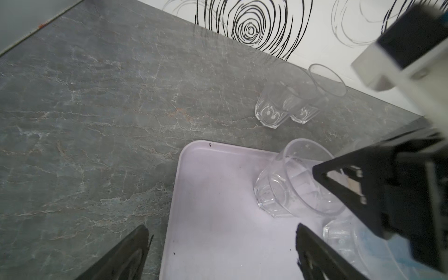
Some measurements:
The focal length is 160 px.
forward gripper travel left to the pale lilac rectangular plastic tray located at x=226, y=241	6.3 cm
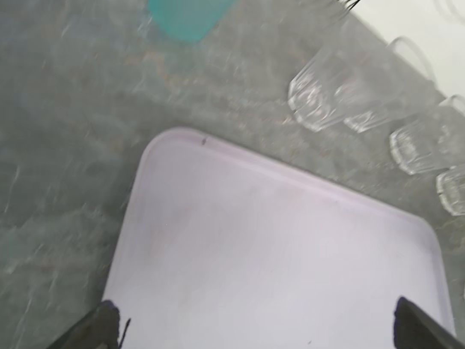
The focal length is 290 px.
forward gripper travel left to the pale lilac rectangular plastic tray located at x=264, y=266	11.2 cm
